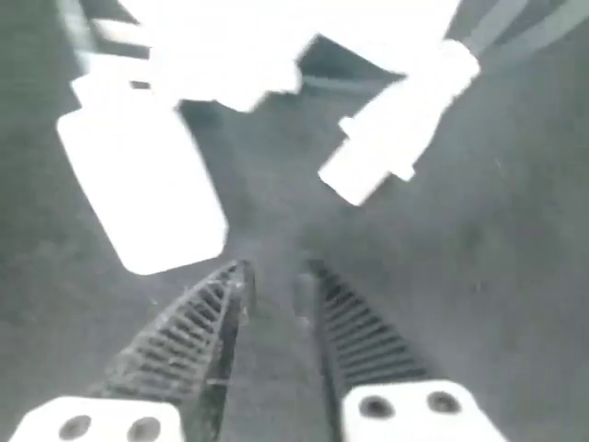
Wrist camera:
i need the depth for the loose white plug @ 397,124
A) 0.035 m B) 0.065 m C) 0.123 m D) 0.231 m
C
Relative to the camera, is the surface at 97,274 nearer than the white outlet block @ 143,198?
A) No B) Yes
A
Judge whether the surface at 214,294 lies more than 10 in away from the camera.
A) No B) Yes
A
